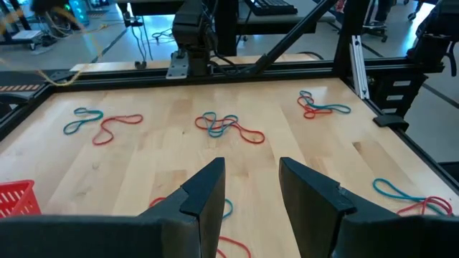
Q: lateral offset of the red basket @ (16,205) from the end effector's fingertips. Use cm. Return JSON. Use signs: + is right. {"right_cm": -24.4}
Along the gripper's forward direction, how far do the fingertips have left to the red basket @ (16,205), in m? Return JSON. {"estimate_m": 0.110}
